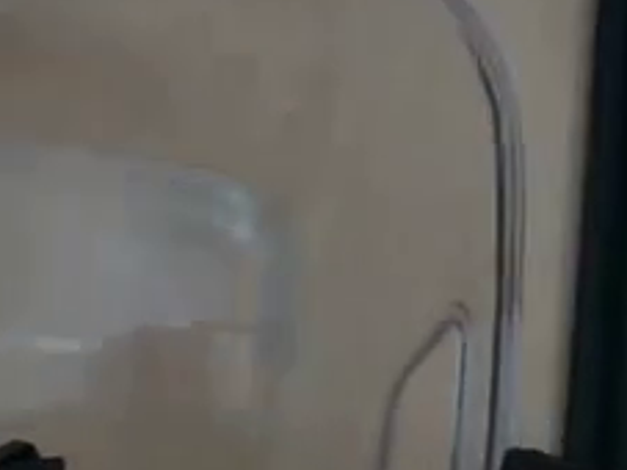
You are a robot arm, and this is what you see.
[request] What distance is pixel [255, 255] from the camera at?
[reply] About 21.9 centimeters.
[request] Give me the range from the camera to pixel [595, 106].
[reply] About 23.7 centimeters.
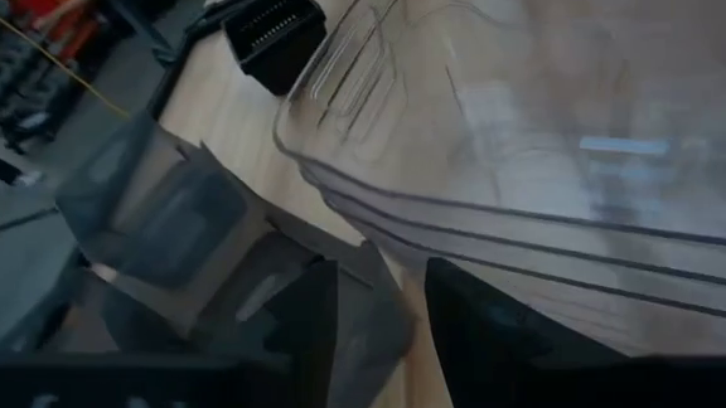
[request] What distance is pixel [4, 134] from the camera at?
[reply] About 357.9 centimeters.
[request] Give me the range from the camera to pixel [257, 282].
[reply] About 34.1 centimeters.
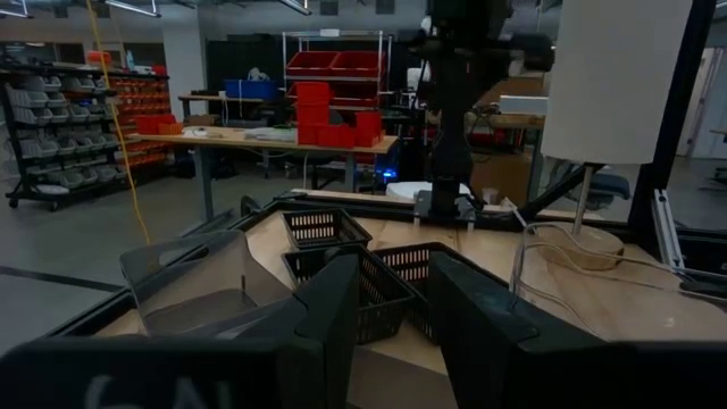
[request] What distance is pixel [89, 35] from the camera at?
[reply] About 451.0 centimeters.
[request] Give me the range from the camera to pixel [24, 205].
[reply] About 333.4 centimeters.
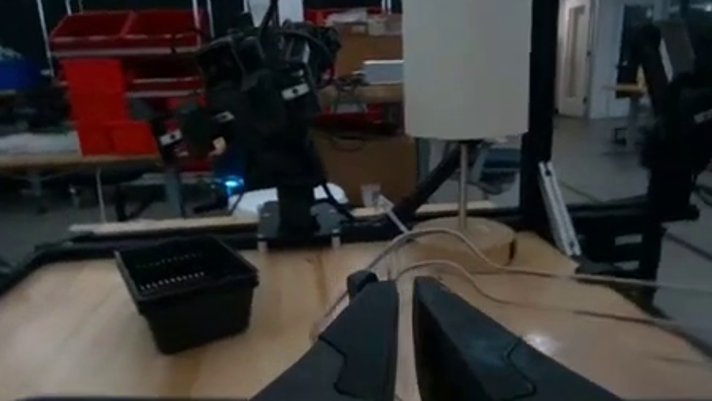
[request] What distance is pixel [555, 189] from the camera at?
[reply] About 73.5 centimeters.
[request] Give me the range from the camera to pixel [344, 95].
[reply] About 245.0 centimeters.
